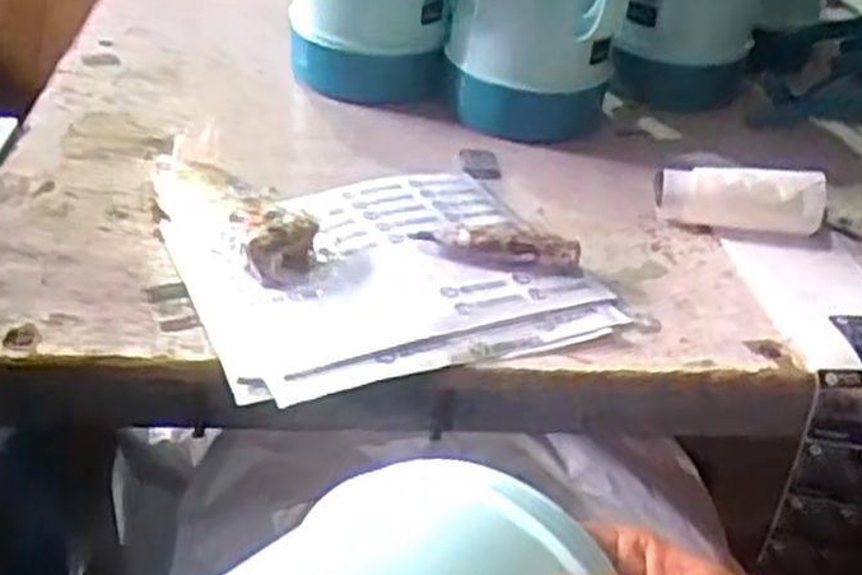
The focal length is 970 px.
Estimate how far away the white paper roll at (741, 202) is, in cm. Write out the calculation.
Opposite edges: (654, 196), (827, 204)
Actual size ~ 13.8 cm
Size in pixels = sqrt((827 - 654)**2 + (204 - 196)**2) = 173 px
Depth = focal length * actual size / size in pixels = 970 * 13.8 / 173 = 77.4 cm
